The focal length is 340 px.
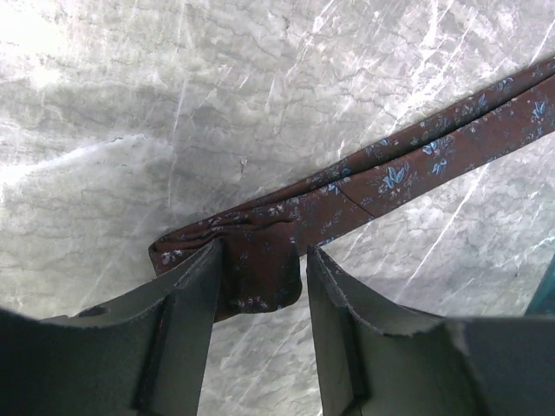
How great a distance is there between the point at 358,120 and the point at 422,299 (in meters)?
0.169

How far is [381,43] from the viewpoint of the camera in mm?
179

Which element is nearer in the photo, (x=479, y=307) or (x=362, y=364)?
(x=362, y=364)

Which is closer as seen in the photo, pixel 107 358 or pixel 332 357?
pixel 107 358

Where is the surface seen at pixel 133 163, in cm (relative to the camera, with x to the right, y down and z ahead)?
(-5.8, -1.9, 13.6)

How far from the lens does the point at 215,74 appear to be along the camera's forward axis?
0.142 metres

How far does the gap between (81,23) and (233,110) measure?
0.063 metres

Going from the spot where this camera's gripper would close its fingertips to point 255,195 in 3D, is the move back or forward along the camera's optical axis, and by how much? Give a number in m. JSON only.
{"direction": "forward", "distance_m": 0.020}

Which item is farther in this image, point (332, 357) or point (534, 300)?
point (534, 300)

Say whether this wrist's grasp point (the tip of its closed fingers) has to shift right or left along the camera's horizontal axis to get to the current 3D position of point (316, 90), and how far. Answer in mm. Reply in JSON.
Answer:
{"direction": "right", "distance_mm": 26}

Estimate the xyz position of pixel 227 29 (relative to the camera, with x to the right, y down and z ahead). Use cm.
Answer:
(-2.0, -7.4, 13.9)

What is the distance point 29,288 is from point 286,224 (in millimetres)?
110

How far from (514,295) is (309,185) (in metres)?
0.328

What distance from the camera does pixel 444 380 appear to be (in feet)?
0.109

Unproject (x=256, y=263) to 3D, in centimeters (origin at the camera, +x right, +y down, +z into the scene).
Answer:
(-0.9, 2.5, 15.5)

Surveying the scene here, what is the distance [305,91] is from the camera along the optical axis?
0.165 m

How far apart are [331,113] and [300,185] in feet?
0.135

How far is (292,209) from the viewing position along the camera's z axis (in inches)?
6.70

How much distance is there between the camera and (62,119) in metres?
0.120

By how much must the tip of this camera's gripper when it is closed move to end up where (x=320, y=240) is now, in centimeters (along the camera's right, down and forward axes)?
(3.0, -0.1, 3.7)

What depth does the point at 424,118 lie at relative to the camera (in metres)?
0.212

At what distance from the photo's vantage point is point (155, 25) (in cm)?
12.6

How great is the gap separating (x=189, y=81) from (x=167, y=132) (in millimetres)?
22

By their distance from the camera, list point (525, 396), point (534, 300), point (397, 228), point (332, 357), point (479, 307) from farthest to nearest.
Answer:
point (534, 300) → point (479, 307) → point (397, 228) → point (332, 357) → point (525, 396)

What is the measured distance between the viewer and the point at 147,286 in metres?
0.094

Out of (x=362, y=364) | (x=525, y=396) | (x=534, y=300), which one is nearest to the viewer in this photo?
(x=525, y=396)

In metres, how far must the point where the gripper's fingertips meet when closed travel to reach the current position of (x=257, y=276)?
0.014
